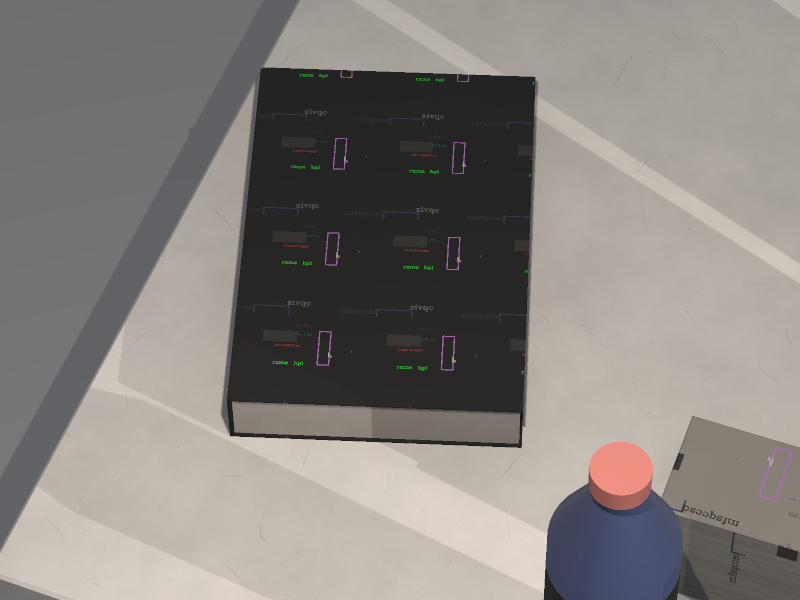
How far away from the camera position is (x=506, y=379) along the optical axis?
5.748ft

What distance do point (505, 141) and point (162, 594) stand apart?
13.29 inches

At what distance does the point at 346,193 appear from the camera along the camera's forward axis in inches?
71.96

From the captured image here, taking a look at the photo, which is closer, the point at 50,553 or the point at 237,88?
the point at 50,553

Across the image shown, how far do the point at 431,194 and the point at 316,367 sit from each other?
134mm

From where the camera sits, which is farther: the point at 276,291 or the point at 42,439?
the point at 42,439

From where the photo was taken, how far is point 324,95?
187.0 cm

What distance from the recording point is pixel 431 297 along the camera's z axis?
1785mm

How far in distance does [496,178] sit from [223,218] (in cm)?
16.1

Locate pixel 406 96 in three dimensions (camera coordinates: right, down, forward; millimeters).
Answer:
(4, -118, 1869)

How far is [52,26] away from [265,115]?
1.13 m

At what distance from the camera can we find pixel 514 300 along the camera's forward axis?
70.20 inches

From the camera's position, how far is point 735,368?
1.80 meters

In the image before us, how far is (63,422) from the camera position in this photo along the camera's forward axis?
2703 millimetres

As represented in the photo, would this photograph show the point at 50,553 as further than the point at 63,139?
No

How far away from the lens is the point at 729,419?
1778 millimetres

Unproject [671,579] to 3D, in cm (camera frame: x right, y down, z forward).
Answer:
(13.1, 13.5, 155.9)
